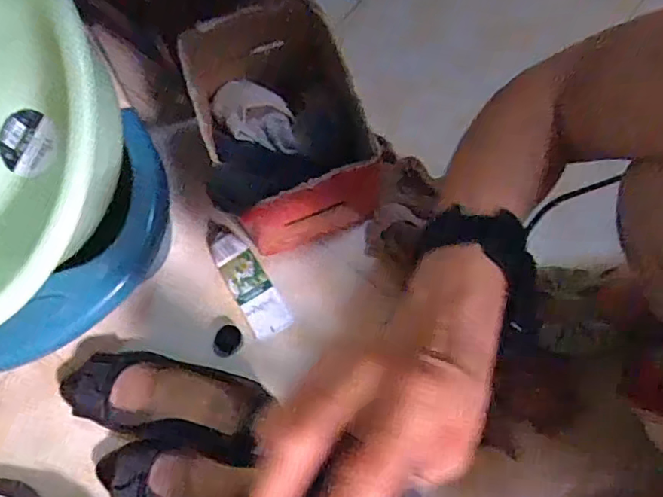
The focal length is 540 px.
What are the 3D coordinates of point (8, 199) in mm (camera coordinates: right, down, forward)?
(-326, -50, 546)

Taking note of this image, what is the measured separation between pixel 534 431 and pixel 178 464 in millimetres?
386

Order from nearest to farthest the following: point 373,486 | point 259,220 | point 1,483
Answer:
point 373,486
point 259,220
point 1,483

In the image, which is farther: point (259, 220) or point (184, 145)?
point (184, 145)

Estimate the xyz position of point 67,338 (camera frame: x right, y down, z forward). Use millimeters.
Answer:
(-241, 82, 494)

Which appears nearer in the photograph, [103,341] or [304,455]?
[304,455]

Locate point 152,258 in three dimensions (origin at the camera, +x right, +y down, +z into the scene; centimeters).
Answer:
(-18.3, 1.0, 55.4)

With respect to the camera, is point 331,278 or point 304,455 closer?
point 304,455

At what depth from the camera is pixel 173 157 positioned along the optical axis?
0.633 m

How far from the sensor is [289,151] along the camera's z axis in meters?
0.586

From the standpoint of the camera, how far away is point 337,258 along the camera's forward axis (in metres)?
0.656

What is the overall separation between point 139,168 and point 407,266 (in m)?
0.309

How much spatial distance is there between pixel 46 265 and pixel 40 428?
0.868ft

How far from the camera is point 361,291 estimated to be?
0.640m

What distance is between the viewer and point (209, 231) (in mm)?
646

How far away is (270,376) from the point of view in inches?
24.93

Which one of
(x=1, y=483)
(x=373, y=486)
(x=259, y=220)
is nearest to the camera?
(x=373, y=486)

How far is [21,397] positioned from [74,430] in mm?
72

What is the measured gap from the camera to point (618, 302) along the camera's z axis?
55.6 cm

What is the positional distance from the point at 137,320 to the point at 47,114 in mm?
247

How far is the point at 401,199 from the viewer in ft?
2.043

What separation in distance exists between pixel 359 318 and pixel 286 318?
0.085 meters

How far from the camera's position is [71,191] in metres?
0.435
